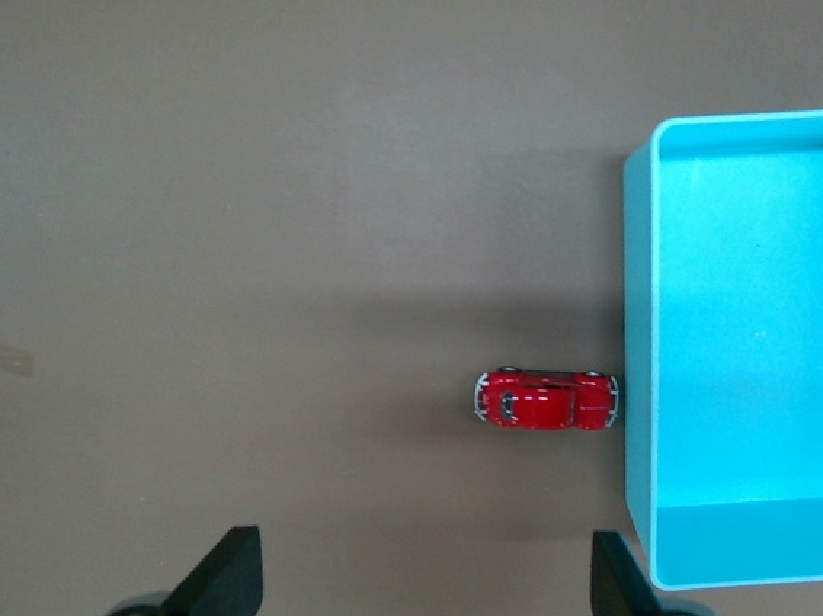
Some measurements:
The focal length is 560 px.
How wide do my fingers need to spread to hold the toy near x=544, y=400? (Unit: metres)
0.046 metres
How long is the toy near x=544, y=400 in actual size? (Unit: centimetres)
11.5 centimetres
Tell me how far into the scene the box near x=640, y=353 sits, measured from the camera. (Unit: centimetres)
40.4 centimetres
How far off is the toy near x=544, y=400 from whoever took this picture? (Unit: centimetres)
42.9 centimetres
